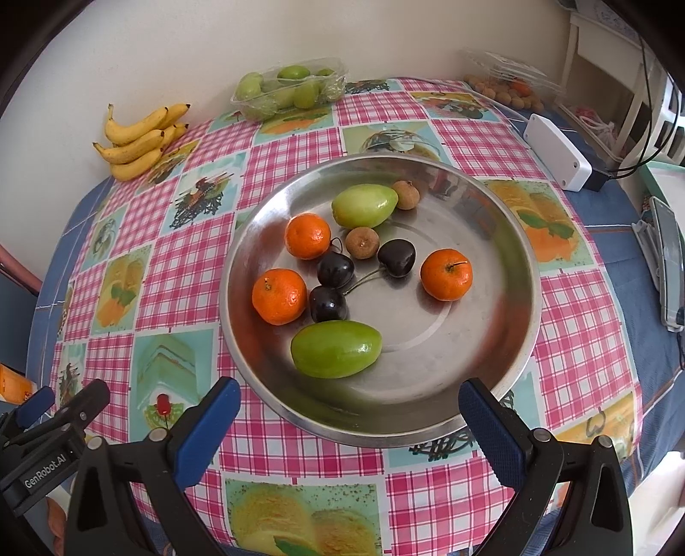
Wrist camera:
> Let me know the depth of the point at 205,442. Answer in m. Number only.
0.070
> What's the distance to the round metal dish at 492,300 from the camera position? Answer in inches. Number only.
7.1
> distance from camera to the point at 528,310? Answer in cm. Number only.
14.6
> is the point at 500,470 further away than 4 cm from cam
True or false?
true
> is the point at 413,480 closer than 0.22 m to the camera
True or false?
true
